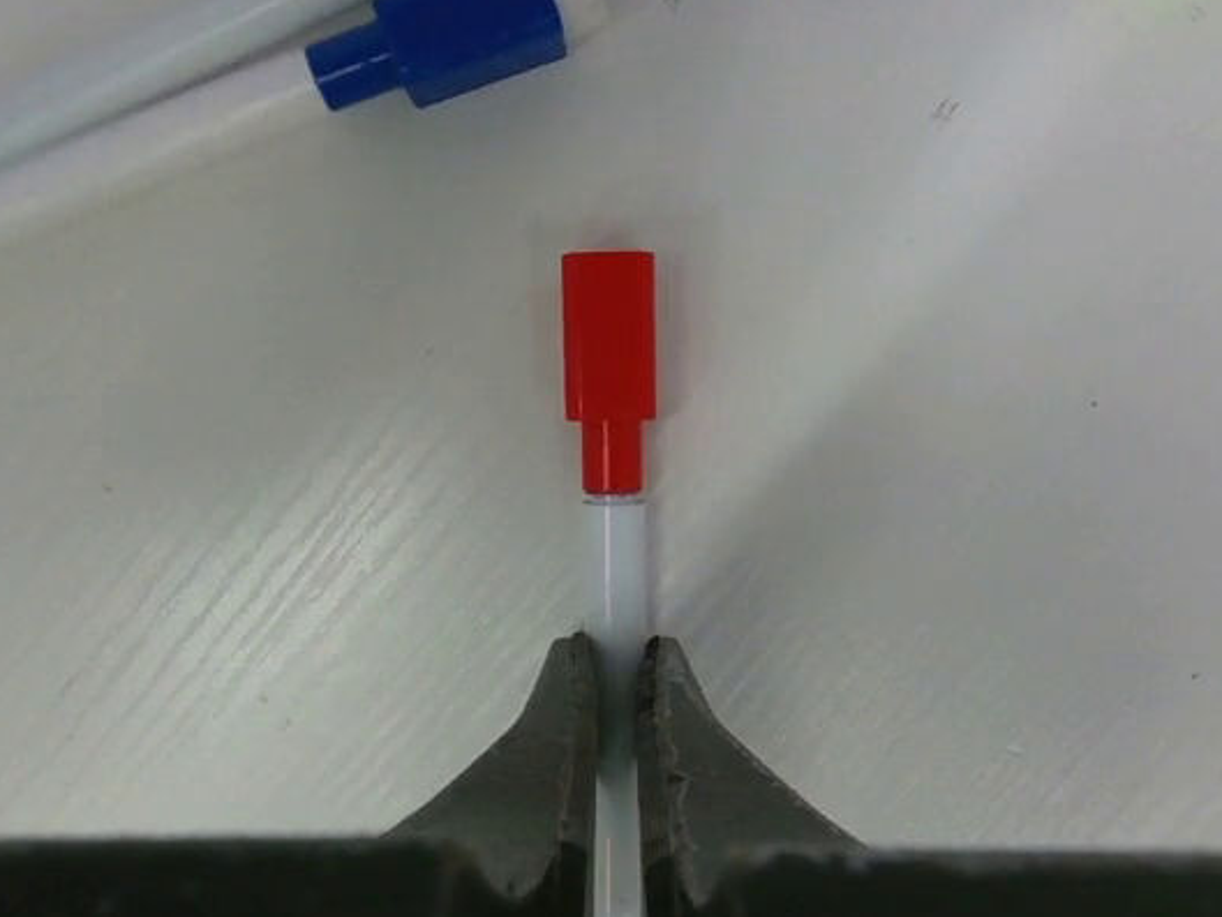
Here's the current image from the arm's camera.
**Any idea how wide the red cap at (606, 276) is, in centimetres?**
1.2 centimetres

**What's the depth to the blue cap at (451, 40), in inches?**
5.3 inches

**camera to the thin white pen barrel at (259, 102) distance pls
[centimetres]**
14.5 centimetres

